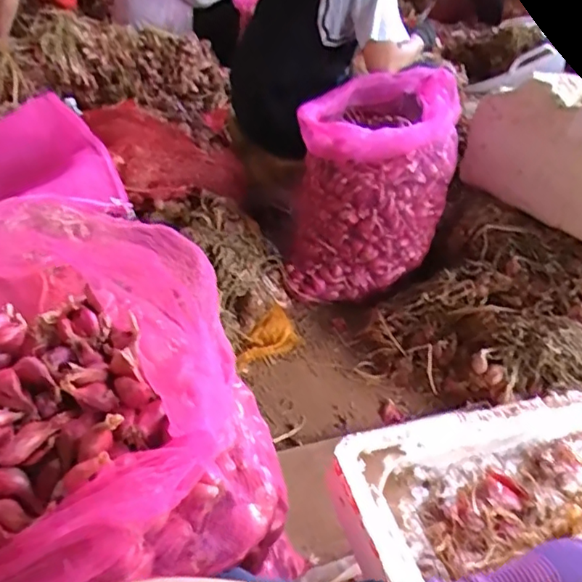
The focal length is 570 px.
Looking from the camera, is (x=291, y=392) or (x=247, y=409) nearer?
(x=247, y=409)

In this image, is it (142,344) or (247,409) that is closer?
(142,344)

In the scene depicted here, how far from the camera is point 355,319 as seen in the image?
1.280 meters

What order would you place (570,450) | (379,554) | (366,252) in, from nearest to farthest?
(379,554) → (570,450) → (366,252)

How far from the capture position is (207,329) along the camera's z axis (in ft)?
1.428

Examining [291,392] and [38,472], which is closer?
[38,472]

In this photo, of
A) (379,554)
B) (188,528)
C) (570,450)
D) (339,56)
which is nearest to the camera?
(379,554)

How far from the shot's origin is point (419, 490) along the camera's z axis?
0.456 meters

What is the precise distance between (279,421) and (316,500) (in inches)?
7.17

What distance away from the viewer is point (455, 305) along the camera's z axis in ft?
3.918

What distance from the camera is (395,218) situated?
1.202 m

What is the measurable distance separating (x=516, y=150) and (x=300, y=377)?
71.1 centimetres

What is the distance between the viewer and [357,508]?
1.343 ft

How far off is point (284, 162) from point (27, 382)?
1228 millimetres

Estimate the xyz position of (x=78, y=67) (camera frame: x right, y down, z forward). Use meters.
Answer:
(-0.725, -0.765, 1.945)

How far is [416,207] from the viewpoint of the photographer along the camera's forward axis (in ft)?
3.957

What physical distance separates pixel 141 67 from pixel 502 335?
1.589m

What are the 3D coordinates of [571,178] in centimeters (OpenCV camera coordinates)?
(59.3, -23.7, 120.3)

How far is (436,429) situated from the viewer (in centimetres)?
47.8

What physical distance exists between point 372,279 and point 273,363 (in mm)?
297

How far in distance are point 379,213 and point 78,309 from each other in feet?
2.601

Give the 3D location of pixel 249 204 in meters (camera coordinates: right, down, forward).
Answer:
(-0.114, -0.237, 1.554)

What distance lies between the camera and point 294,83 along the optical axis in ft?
4.891
